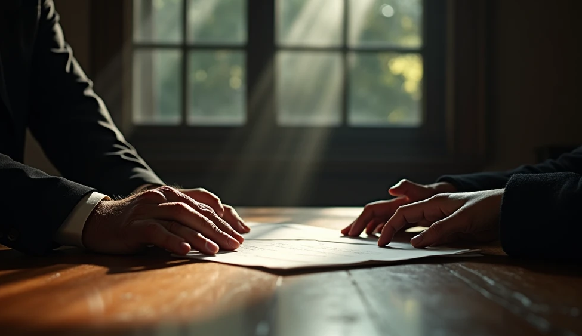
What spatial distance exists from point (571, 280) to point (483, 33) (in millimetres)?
2166

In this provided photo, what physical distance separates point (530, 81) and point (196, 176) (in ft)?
5.56

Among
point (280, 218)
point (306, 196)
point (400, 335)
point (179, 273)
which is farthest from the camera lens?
point (306, 196)

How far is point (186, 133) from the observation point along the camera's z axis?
2.47 metres

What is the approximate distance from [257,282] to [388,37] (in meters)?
2.28

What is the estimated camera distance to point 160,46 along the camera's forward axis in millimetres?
2471

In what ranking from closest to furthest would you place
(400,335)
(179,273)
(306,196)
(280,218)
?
(400,335)
(179,273)
(280,218)
(306,196)

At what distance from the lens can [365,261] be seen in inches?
22.6

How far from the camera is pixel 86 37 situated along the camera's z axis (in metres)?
2.37

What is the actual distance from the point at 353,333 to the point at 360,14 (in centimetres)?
240

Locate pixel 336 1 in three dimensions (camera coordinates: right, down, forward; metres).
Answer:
(0.23, -0.83, 2.53)

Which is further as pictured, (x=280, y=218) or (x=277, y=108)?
(x=277, y=108)

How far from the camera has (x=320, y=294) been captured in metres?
0.42

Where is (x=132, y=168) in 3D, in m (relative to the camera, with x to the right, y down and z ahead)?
(-0.33, 0.00, 1.05)

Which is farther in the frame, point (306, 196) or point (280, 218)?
point (306, 196)

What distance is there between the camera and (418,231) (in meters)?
1.01

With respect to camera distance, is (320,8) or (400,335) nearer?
(400,335)

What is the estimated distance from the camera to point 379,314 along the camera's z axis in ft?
1.17

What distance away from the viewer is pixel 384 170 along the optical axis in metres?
2.39

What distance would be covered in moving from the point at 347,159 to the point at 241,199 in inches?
21.1

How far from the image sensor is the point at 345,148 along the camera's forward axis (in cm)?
247

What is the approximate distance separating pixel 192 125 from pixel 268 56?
50cm

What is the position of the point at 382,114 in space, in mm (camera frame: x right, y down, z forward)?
(464, -273, 2562)
